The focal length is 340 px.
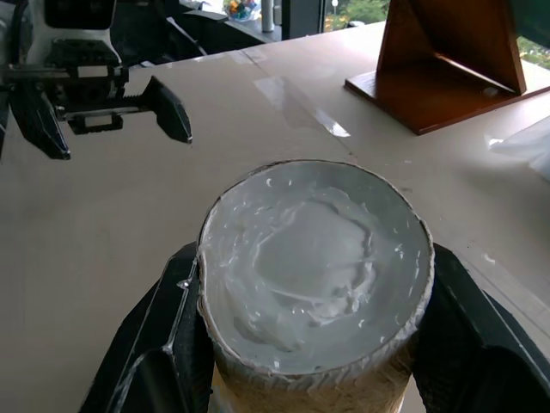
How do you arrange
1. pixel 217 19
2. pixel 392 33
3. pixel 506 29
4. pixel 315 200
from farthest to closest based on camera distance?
pixel 217 19, pixel 392 33, pixel 506 29, pixel 315 200

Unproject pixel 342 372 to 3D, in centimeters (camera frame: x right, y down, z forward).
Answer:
(1.3, 3.0, 6.0)

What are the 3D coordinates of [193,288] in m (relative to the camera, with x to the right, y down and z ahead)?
(-0.016, 0.017, 0.068)

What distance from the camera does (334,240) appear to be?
3.09 inches

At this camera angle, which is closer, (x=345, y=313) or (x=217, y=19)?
(x=345, y=313)

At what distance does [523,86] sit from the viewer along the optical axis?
471mm

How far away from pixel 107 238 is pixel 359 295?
298 mm

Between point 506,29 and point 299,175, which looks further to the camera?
point 506,29

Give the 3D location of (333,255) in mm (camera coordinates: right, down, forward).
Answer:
(14, 11, 76)

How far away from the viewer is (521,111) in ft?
1.47

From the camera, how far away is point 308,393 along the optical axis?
0.200 feet

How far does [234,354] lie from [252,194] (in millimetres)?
39

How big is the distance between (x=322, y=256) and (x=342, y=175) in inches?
0.94

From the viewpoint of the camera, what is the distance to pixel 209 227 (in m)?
0.08

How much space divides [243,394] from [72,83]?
0.770 ft

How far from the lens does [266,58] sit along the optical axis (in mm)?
614

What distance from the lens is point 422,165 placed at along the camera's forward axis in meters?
0.38

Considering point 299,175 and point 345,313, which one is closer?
point 345,313

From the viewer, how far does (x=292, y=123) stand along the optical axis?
45.6 centimetres

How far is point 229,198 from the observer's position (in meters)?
0.08

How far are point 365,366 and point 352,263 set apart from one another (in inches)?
0.83

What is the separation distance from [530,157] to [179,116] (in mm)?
383

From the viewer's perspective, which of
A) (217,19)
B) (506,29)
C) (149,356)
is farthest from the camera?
(217,19)
